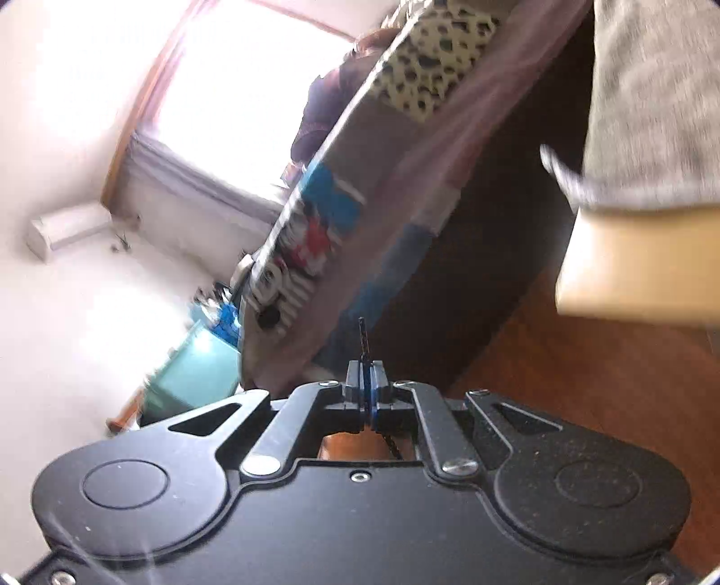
How far is point (426, 174) from me, looking through this camera? 0.59 metres
Find the depth of point (338, 245). 0.66 metres
Does point (267, 233) or point (541, 315) sit farther from the camera? point (267, 233)
Point (151, 189) — depth? 2.43 metres
What depth would a depth sensor at the camera report for point (217, 190)? 2.41 metres
Depth to point (92, 353), please. 1.37 metres
Could you tell me how far apart point (426, 174) and point (151, 189) really are? 2.77 metres
